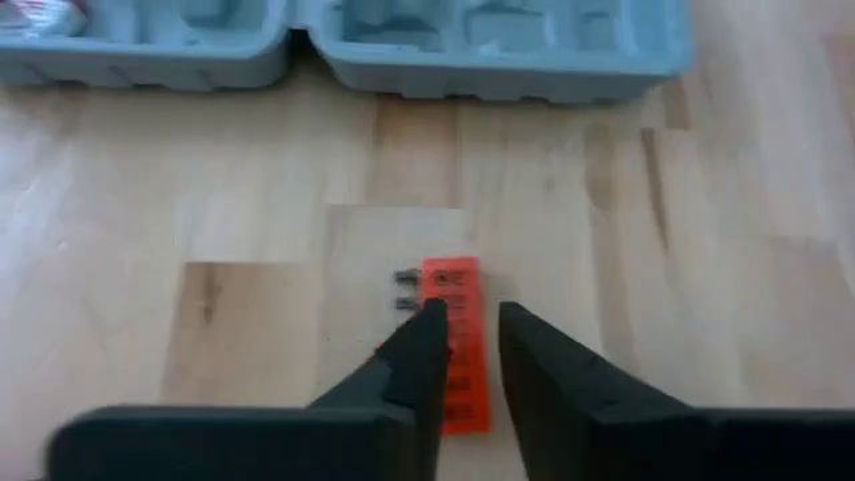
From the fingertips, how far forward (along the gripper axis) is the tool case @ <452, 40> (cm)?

Approx. 8.0 centimetres

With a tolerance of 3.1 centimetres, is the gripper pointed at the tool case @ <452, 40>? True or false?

False

